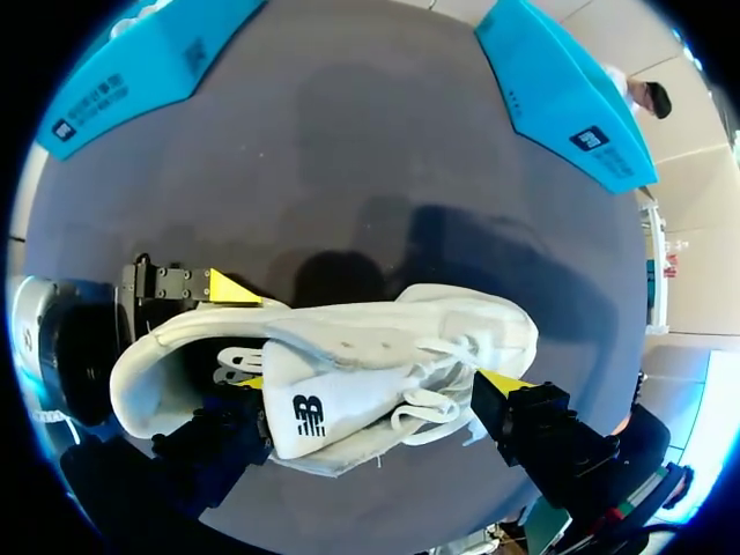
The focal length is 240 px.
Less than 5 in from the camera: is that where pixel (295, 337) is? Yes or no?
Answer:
Yes
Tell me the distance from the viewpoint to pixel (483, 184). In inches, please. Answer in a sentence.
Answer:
In this image, the depth of pixel (483, 184) is roughly 9.0 in.
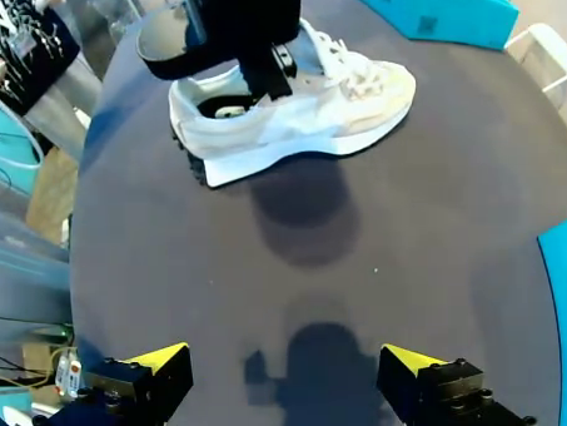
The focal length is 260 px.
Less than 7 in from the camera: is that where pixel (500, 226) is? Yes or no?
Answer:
No
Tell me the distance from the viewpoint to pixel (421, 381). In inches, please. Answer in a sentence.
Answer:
In this image, the depth of pixel (421, 381) is roughly 2.7 in.
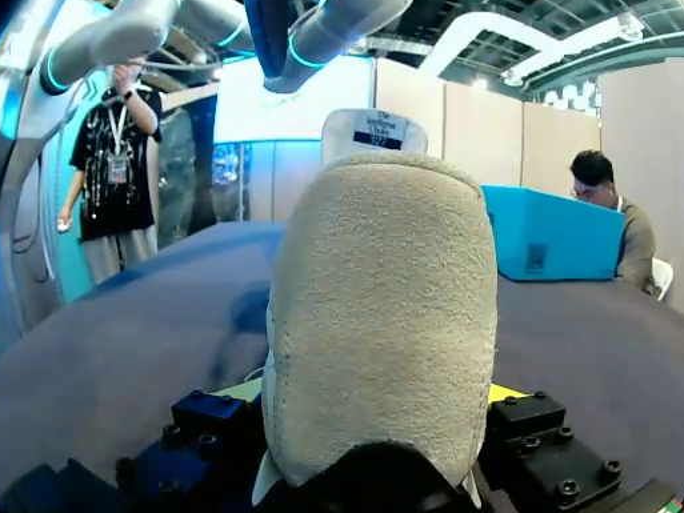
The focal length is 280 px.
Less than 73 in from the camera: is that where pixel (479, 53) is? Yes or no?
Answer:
No
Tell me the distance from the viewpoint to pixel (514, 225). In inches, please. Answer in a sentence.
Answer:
In this image, the depth of pixel (514, 225) is roughly 14.4 in.
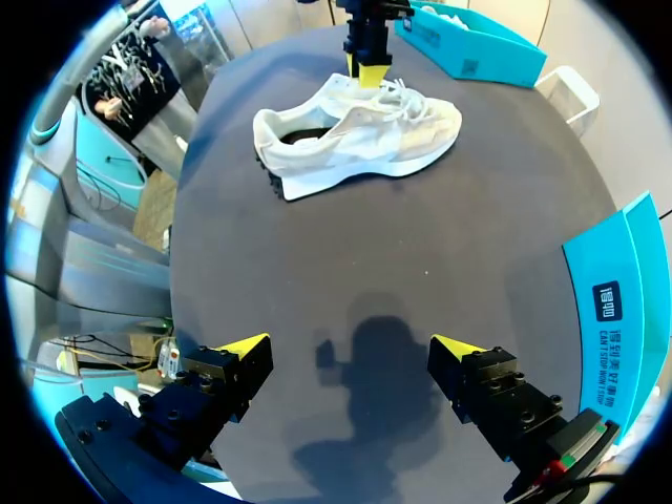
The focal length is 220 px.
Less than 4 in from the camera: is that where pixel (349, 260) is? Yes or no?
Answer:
No
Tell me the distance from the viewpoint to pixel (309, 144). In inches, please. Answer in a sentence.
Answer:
In this image, the depth of pixel (309, 144) is roughly 8.4 in.
